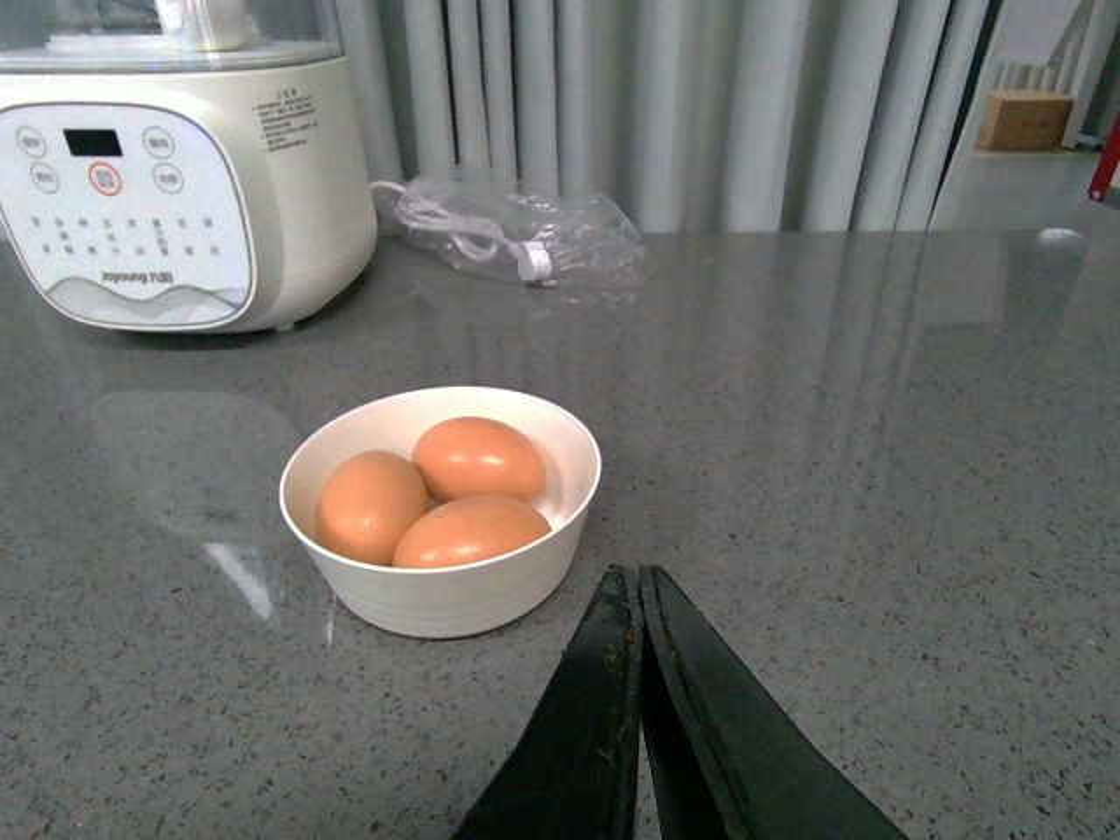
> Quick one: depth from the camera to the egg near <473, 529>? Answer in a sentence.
It's roughly 9.3 inches from the lens.
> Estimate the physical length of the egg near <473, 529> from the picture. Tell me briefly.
Around 2.0 inches long.
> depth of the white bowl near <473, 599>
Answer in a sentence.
The depth is 9.1 inches.
